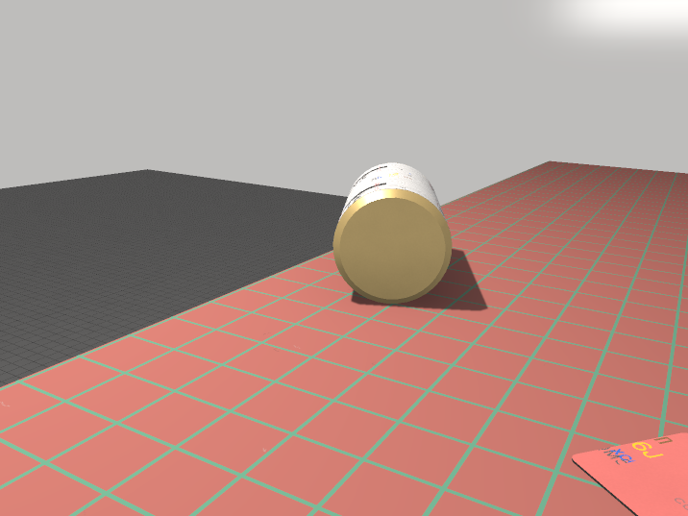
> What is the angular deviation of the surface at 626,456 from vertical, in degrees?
90
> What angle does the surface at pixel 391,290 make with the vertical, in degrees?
0
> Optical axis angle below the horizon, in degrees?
16
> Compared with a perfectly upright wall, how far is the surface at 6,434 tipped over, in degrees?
90
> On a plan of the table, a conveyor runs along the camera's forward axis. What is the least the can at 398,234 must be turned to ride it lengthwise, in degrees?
4
